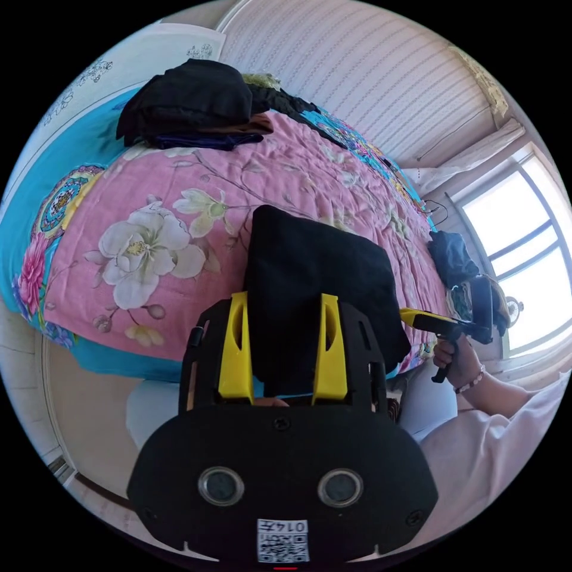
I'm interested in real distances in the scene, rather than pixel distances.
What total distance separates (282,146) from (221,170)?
0.295 m

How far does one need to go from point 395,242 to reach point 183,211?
0.716m

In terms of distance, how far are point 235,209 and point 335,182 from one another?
1.381 ft

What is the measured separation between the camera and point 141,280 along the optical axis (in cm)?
17.5

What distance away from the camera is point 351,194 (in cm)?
54.1

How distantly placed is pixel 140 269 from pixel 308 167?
0.530 metres

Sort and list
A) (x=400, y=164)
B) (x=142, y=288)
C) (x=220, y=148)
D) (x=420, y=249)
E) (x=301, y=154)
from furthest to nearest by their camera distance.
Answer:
(x=400, y=164) > (x=420, y=249) > (x=301, y=154) > (x=220, y=148) > (x=142, y=288)

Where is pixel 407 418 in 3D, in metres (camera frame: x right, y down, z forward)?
(0.411, 0.434, 0.381)

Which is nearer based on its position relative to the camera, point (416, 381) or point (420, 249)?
point (416, 381)

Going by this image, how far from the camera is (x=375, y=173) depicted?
869mm

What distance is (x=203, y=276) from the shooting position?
219mm

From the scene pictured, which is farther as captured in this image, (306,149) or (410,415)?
(306,149)

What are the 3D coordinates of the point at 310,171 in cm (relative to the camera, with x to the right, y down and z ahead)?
(7.2, -37.1, 44.3)

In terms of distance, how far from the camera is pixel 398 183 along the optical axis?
1.188 meters

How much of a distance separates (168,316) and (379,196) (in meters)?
0.947

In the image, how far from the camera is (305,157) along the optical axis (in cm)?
46.4

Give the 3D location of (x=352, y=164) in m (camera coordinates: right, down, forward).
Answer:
(0.327, -0.639, 0.663)

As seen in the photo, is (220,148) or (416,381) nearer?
(220,148)

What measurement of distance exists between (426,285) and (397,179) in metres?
1.375

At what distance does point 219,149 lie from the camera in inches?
12.40

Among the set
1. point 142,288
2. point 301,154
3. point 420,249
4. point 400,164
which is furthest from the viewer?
point 400,164

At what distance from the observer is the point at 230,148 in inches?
12.96

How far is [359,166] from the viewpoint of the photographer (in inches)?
27.82
